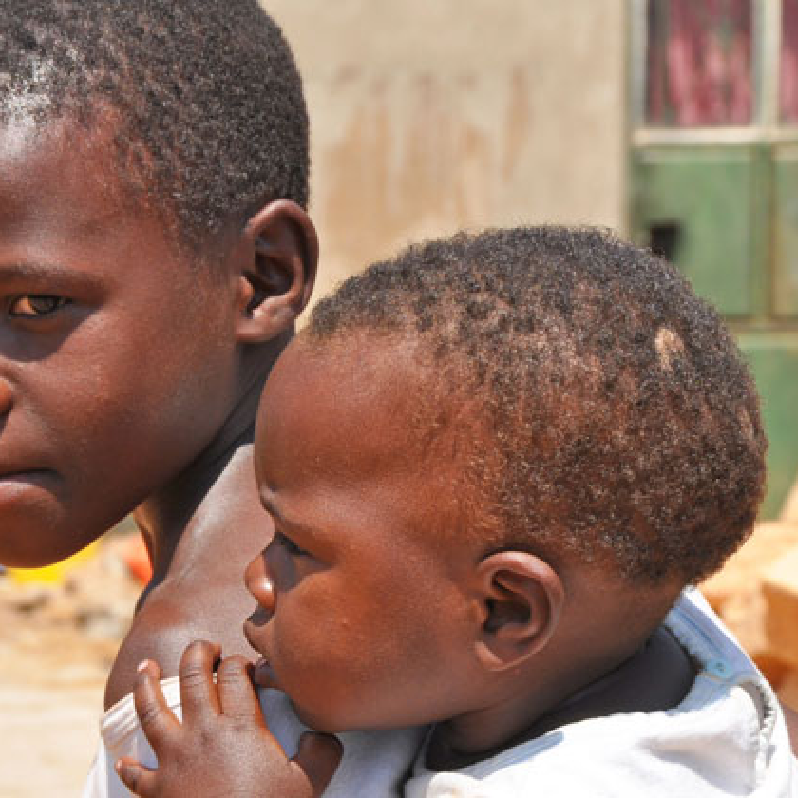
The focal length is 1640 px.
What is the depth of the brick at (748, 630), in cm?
445.7
